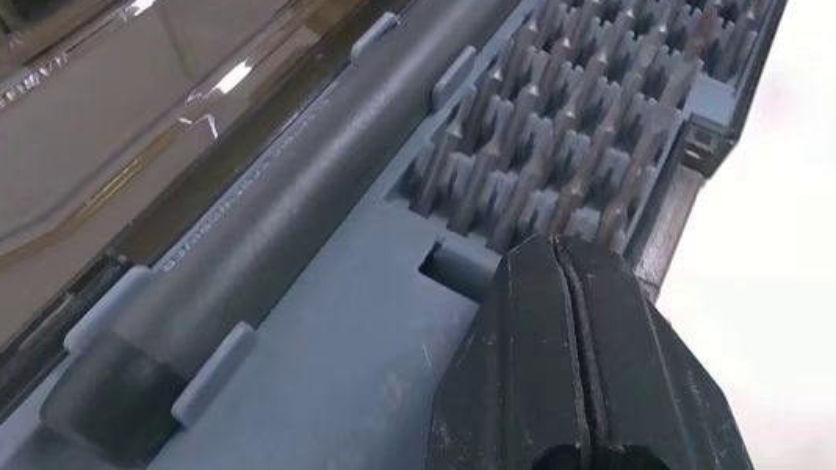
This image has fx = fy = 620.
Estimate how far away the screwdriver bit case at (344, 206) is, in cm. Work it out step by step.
True size ≈ 12.1 cm
Endpoints: (28, 206), (689, 206)
Size in pixels = 689 - 28 = 661 px
Distance from the camera = focal length · true size / size in pixels = 620 · 12.1 / 661 = 11.3 cm
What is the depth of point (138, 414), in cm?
8.0
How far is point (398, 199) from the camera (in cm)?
11.1
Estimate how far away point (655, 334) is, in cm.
6.9
